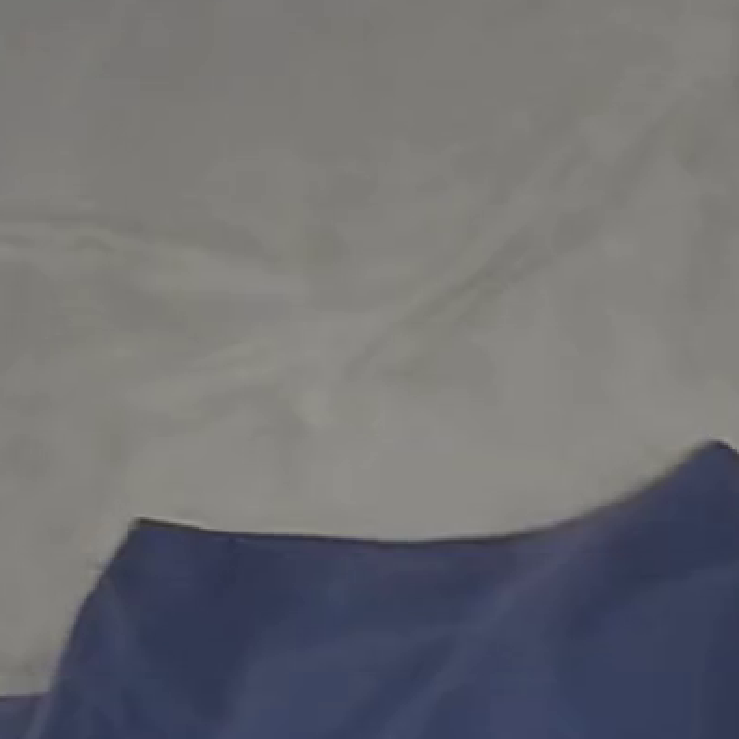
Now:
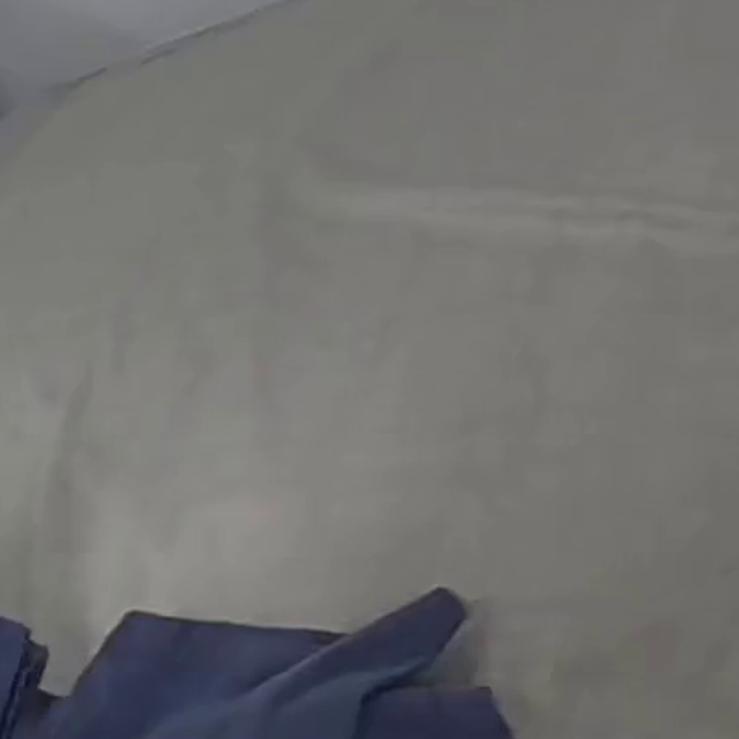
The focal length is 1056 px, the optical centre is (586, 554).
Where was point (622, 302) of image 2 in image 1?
out of view
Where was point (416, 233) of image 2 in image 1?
out of view
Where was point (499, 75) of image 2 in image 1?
out of view
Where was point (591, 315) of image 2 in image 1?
out of view
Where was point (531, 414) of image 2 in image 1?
out of view
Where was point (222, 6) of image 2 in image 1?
out of view
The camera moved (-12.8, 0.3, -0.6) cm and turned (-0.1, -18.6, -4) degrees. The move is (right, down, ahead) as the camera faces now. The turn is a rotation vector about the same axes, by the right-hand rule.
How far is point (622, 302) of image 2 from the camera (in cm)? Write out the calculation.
Same point in image 1: out of view, so can't triangulate
Depth ≈ 45.8 cm
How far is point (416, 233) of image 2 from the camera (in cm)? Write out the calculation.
Same point in image 1: out of view, so can't triangulate
Depth ≈ 56.6 cm
